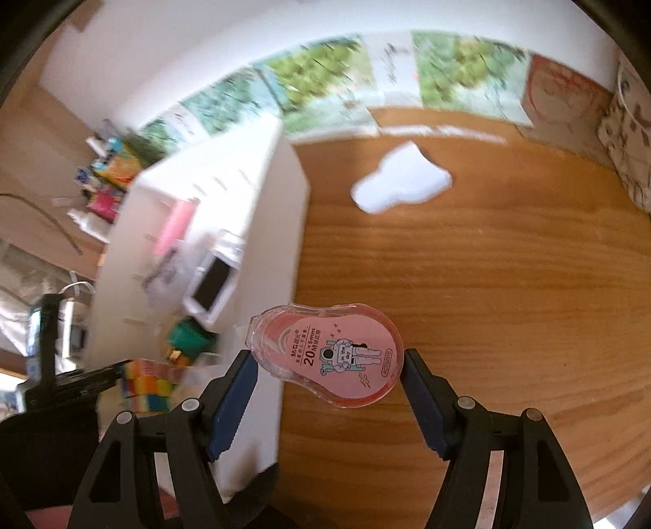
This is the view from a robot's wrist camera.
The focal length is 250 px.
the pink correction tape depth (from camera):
0.100 m.
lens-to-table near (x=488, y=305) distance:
0.171 m.
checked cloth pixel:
Not found.
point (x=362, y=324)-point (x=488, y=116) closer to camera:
Point (x=362, y=324).
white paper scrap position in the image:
(x=400, y=179)
